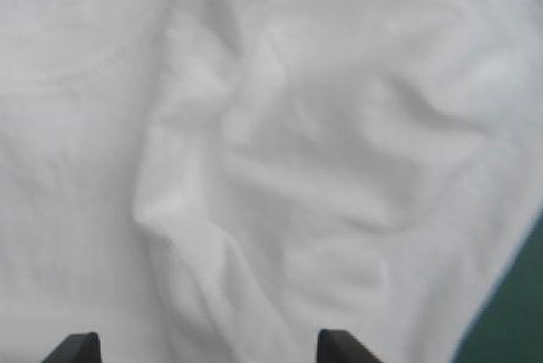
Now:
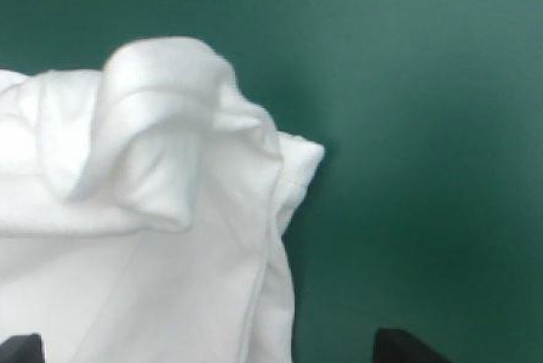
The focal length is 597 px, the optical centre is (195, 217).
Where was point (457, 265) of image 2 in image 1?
out of view
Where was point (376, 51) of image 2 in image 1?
out of view
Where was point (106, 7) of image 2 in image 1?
out of view
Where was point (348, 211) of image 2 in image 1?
out of view
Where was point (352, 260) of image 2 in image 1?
out of view
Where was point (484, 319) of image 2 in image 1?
out of view
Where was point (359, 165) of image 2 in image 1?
out of view
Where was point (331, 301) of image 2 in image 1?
out of view
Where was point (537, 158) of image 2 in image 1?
out of view
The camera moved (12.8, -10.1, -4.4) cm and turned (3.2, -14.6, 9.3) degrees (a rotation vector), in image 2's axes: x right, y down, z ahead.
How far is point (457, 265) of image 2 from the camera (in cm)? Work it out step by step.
In image 1: out of view, so can't triangulate
Depth by eye ≈ 16.8 cm
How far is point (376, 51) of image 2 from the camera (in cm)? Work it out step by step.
In image 1: out of view, so can't triangulate
Depth by eye ≈ 16.9 cm
